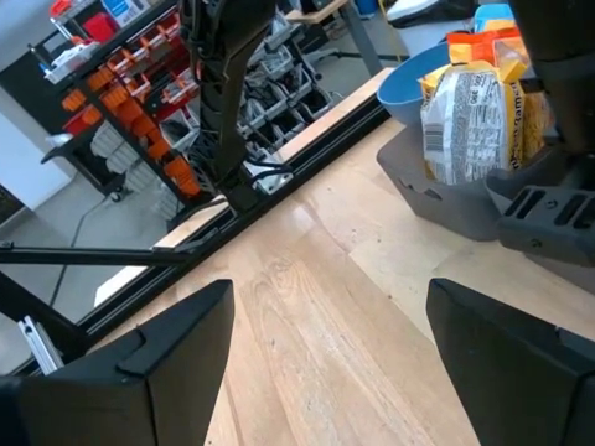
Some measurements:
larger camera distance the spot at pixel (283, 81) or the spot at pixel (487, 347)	The spot at pixel (283, 81)
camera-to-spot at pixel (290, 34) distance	213.6 cm
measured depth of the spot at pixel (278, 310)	47.1 cm
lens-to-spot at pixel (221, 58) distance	37.2 cm
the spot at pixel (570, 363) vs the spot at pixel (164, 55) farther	The spot at pixel (164, 55)
